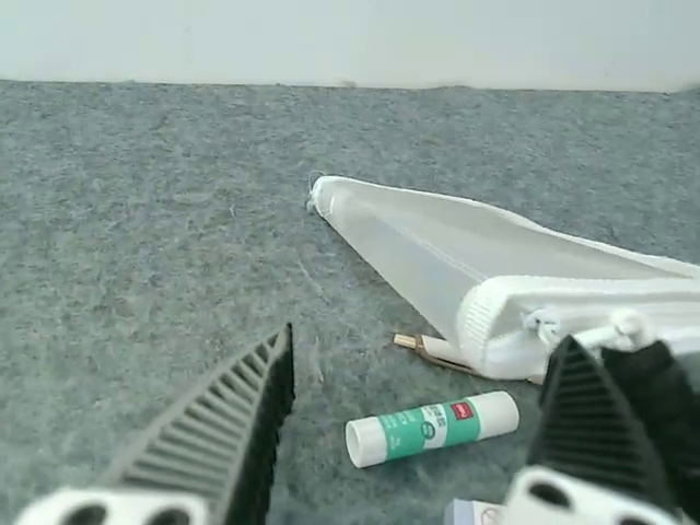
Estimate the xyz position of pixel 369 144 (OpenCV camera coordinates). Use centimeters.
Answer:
(1.6, -6.6, 28.7)

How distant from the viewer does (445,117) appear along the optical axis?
316mm

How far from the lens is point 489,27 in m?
0.402

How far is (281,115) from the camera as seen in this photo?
286 millimetres

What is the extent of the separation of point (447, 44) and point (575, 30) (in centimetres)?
12.4

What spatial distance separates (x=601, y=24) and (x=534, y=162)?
209 mm

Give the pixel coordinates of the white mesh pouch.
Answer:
(492,263)

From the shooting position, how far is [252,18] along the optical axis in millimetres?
338

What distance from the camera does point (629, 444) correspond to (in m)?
0.079

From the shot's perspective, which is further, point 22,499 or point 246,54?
point 246,54

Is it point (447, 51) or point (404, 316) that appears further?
point (447, 51)

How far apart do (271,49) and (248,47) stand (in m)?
0.016

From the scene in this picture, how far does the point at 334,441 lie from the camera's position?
0.641ft

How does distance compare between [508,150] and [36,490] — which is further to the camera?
[508,150]

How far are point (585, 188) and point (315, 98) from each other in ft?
0.588

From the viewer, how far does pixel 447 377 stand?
22.0 centimetres

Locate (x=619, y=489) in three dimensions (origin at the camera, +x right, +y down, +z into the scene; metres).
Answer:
(0.039, 0.032, 0.069)

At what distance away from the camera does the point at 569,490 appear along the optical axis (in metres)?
0.069

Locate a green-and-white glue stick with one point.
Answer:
(432, 428)
